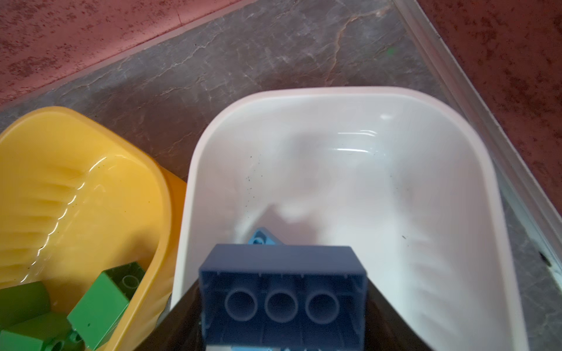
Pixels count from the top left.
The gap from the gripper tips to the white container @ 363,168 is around 11cm.
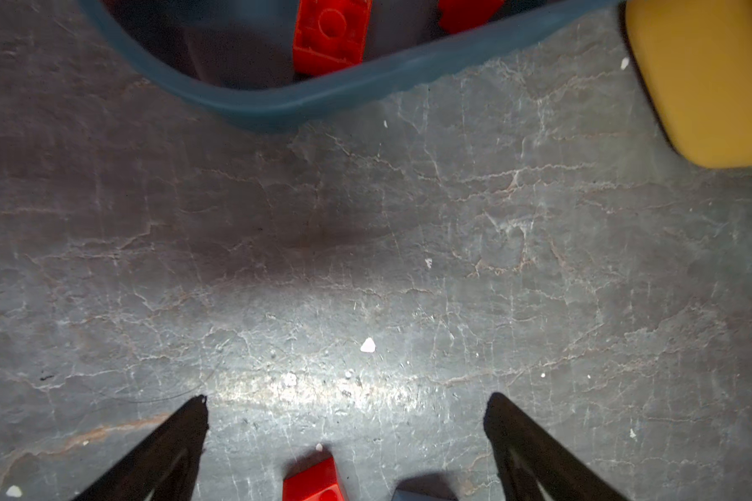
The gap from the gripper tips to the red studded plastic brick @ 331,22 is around 15cm.
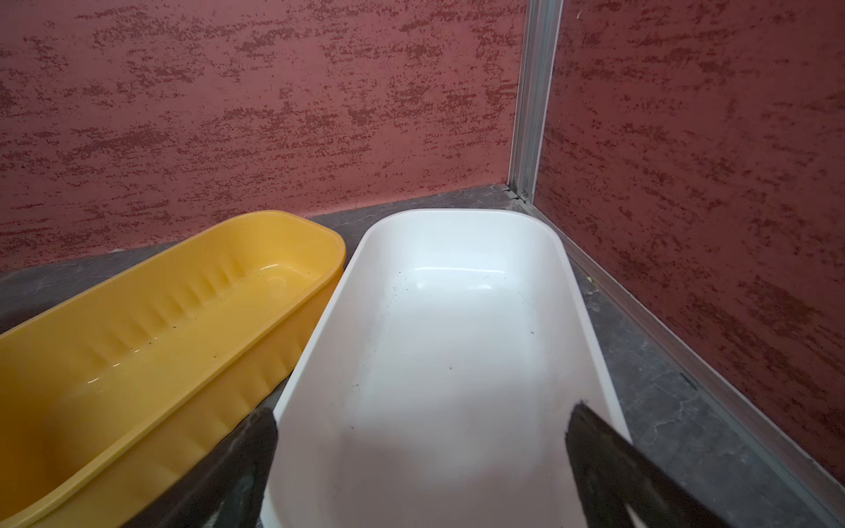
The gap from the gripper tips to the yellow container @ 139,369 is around 28cm.
